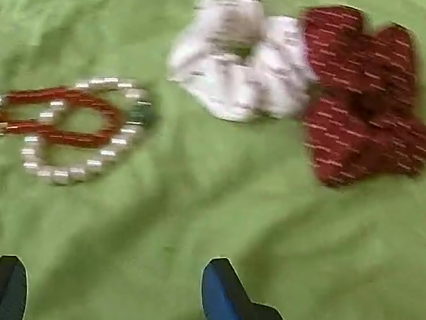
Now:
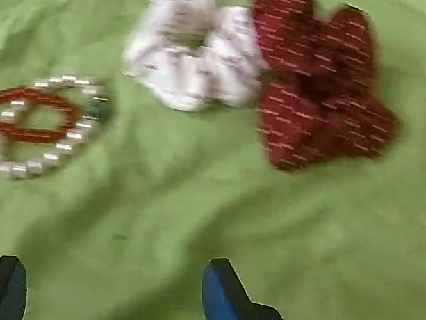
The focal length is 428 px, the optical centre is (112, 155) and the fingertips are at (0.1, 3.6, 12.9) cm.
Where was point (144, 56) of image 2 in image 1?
[190, 62]
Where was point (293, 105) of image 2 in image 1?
[342, 121]
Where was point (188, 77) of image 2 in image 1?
[237, 87]
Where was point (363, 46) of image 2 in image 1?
[407, 65]
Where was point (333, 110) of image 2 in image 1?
[380, 129]
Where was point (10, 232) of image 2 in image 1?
[53, 241]
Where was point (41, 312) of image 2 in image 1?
out of view
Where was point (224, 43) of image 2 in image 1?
[273, 54]
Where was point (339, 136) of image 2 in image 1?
[385, 154]
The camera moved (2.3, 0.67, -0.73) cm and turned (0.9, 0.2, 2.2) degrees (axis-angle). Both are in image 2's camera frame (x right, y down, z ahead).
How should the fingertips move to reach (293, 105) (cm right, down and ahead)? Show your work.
In image 1: (342, 121)
Lens distortion: too large to triangulate
Estimated depth ≈ 19.8 cm
Right of the camera ≈ 9.0 cm
Down from the camera ≈ -2.5 cm
From the fingertips = (right, down, depth) - fingertips = (9.0, -2.5, 19.8) - (0.1, 3.6, 12.9) = (8.9, -6.1, 6.9) cm
Would closing now pinch that exact spot? no
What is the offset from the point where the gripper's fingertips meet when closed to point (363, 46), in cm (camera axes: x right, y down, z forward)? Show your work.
In image 1: (407, 65)
Lens distortion: too large to triangulate
Estimated depth ≈ 20.1 cm
Right of the camera ≈ 13.8 cm
Down from the camera ≈ -6.0 cm
From the fingertips = (right, down, depth) - fingertips = (13.8, -6.0, 20.1) - (0.1, 3.6, 12.9) = (13.7, -9.6, 7.2) cm
Would closing now pinch that exact spot? no
